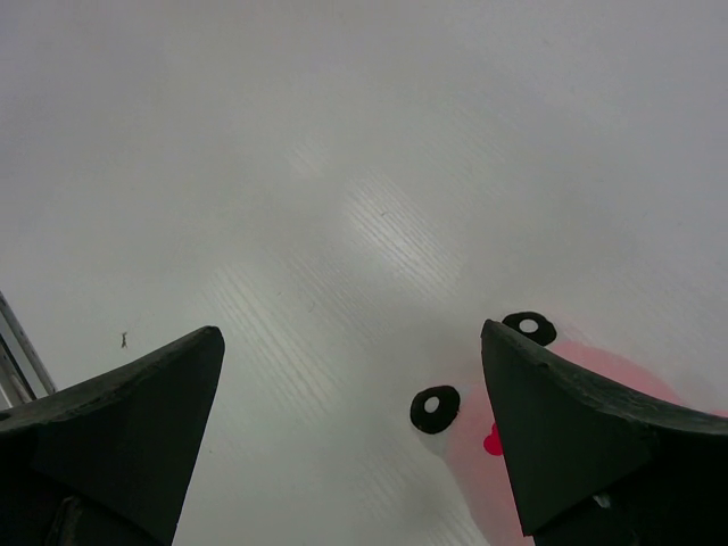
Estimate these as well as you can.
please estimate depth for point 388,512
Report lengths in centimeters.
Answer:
28.1 cm.
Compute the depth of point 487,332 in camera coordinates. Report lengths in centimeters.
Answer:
14.3 cm.
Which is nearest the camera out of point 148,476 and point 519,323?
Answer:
Point 148,476.
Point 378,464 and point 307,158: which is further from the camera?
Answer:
Point 307,158.
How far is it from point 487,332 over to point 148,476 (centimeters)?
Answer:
10.1 cm.
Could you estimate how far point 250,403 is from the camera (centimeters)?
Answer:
31.7 cm.
